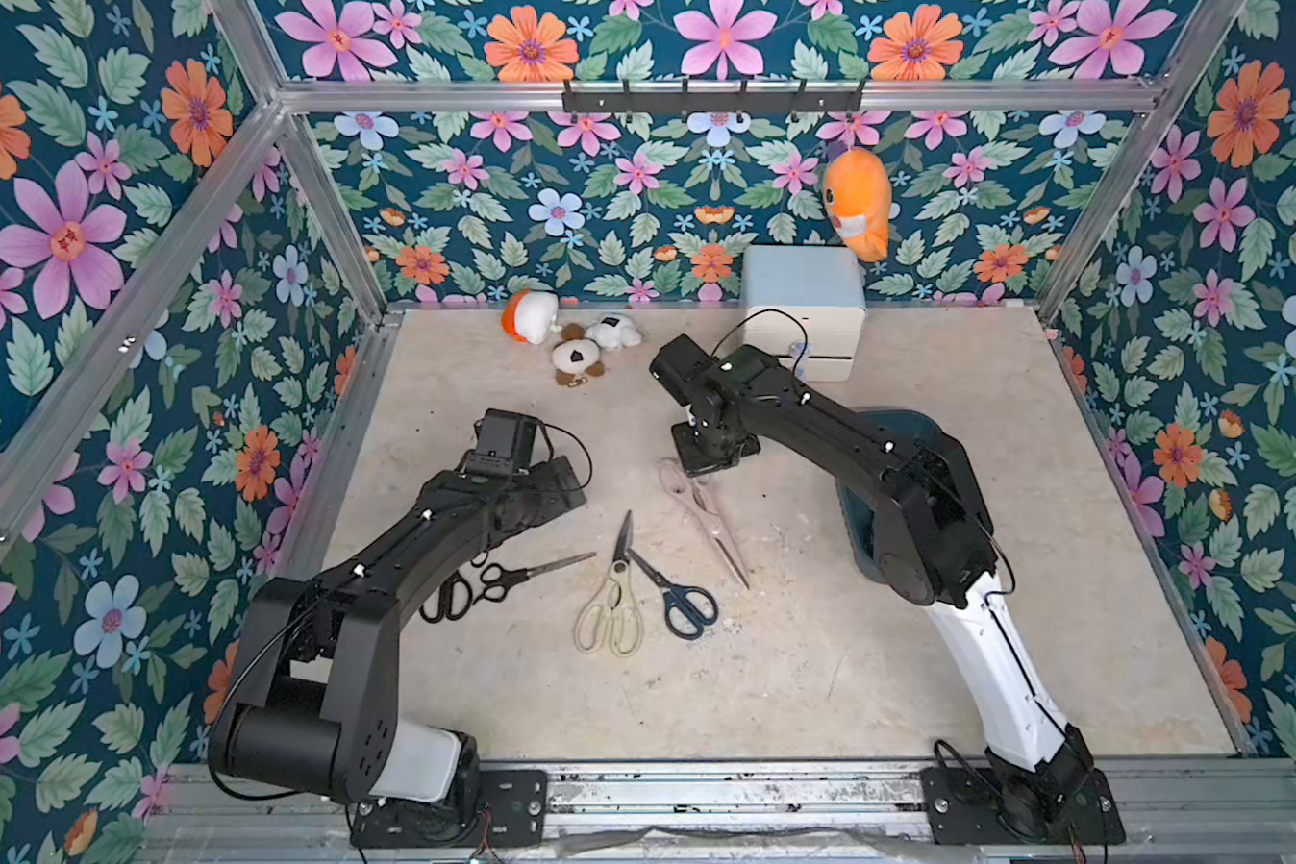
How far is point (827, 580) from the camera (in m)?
0.919
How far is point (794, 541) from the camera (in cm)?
96.1
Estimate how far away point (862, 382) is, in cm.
113.0
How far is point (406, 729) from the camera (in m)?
0.562
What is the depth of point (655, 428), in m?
1.078
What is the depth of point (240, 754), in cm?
43.5
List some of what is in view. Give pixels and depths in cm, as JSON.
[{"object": "blue handled scissors", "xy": [687, 609], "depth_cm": 89.3}, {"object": "cream kitchen scissors", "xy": [613, 621], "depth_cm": 87.8}, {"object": "black scissors pointing right", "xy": [494, 580], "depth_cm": 91.4}]
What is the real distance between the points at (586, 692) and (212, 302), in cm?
65.7
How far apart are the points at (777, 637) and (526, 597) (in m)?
0.322
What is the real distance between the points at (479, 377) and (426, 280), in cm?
22.2
